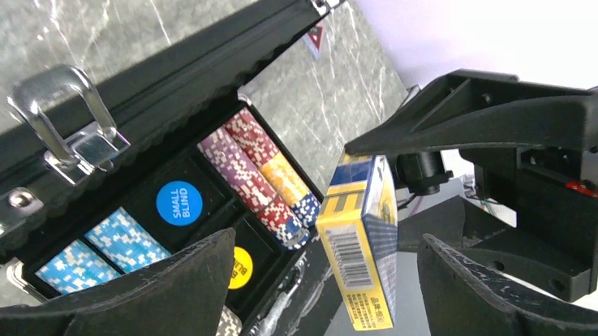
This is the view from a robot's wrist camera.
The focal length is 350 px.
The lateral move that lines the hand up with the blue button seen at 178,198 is 17 centimetres to the left.
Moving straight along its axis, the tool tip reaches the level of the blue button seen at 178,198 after 16 centimetres.
